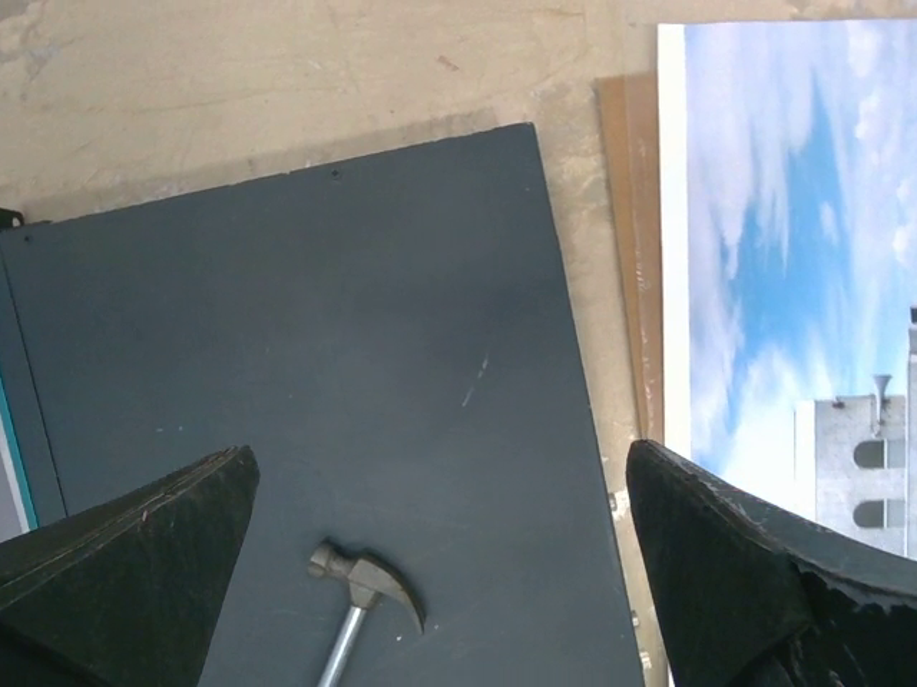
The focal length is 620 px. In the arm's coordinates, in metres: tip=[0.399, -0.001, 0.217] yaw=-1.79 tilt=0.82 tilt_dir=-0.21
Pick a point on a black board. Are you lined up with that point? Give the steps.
Black board: at (310, 314)
Where the gripper would land if lowered vertically: (459, 396)
Error right in the picture ≈ -0.073 m
Error up in the picture ≈ 0.040 m
Picture right, in the arm's axes = (cos(yaw), sin(yaw)) = (cos(-1.79), sin(-1.79)) = (-0.217, -0.976)
Picture up, in the arm's axes = (-sin(yaw), cos(yaw)) = (0.976, -0.217)
Move = error right × picture right + error up × picture up = -0.073 × (-0.217, -0.976) + 0.040 × (0.976, -0.217) = (0.055, 0.063) m
Goal = tip + move = (0.399, -0.001) + (0.055, 0.063) = (0.454, 0.062) m
Distance to move = √(0.055² + 0.063²) = 0.084 m
Lined up (within 0.02 m)? 0.084 ≥ 0.02, so no
